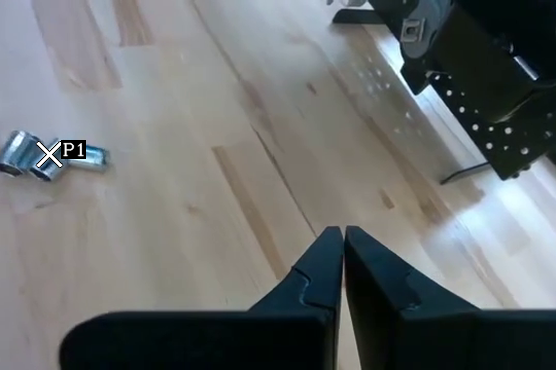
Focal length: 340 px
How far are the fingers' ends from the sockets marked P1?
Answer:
Roughly 22.1 cm.
